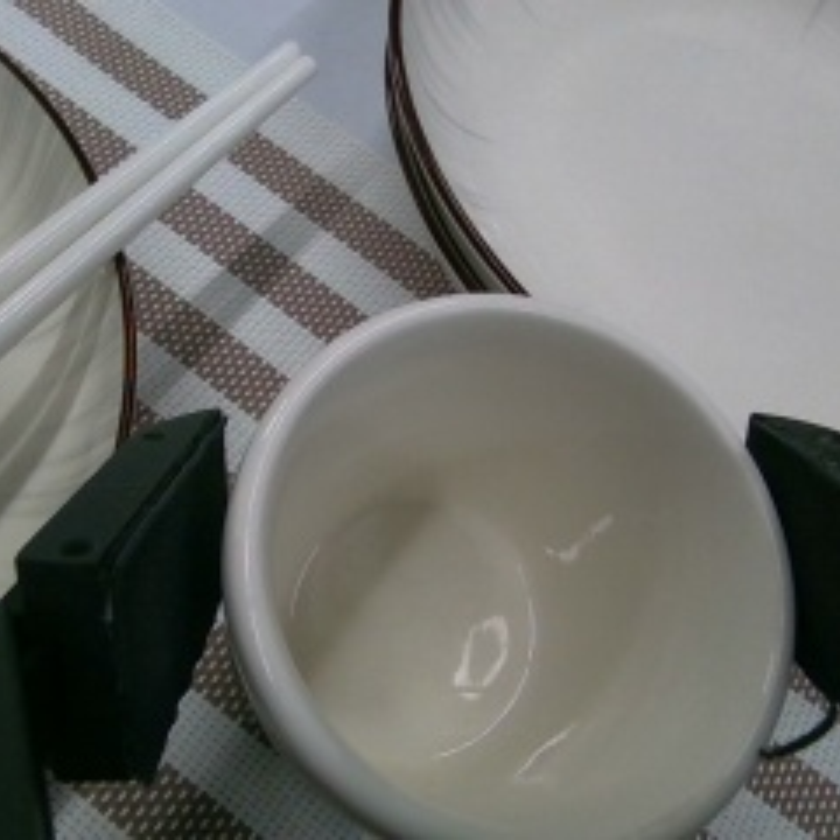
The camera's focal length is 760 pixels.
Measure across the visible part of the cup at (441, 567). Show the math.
Physical span ≈ 6.0 cm
Edge pixels: (225, 567), (789, 567)
Span in the image = 789 − 225 = 564 px
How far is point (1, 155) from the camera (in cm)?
13.8
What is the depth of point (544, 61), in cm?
18.6
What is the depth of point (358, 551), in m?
0.114
